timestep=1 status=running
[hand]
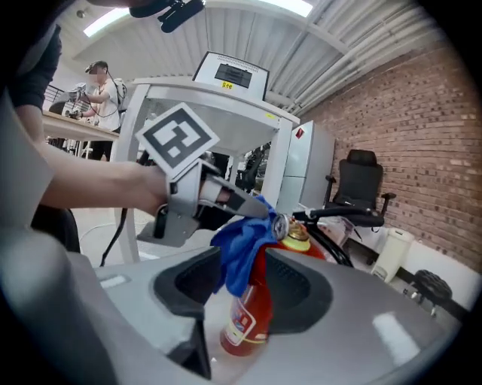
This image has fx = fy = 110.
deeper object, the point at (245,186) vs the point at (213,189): point at (245,186)
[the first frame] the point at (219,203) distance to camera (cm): 14.2
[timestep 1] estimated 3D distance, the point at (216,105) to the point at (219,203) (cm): 31.7
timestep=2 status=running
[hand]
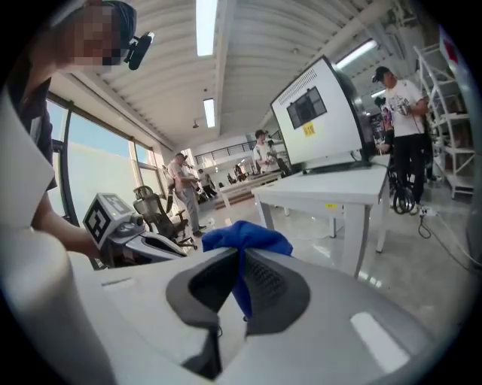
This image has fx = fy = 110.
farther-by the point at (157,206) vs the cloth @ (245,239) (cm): 121.9
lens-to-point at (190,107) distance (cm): 230.7
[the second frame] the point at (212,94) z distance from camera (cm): 212.3
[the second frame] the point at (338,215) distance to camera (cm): 24.2
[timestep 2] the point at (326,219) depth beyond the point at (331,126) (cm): 97.3
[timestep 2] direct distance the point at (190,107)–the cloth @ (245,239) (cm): 334.7
